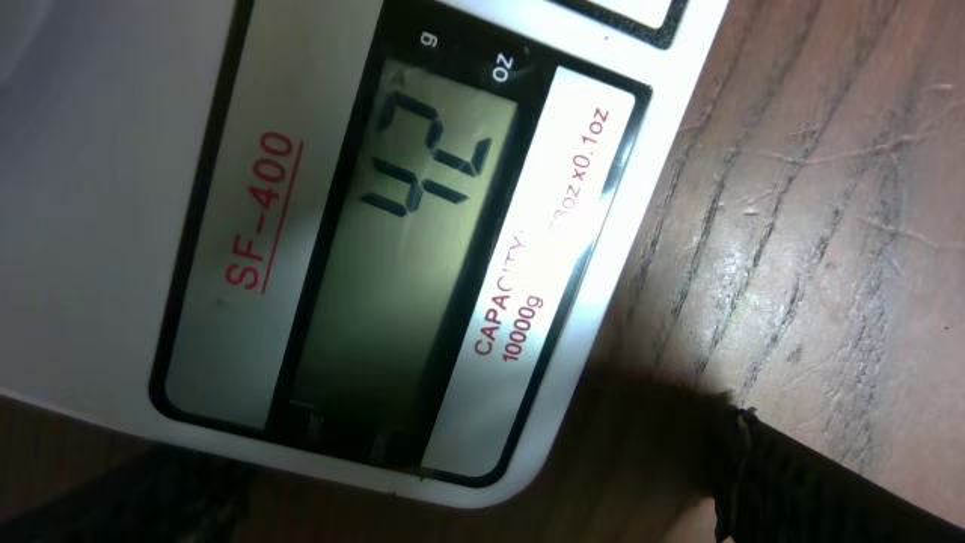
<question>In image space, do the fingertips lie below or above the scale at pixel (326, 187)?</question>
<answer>Below.</answer>
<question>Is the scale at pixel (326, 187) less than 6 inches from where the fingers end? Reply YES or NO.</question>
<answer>YES.</answer>
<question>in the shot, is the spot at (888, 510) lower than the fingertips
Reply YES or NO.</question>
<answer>YES.</answer>
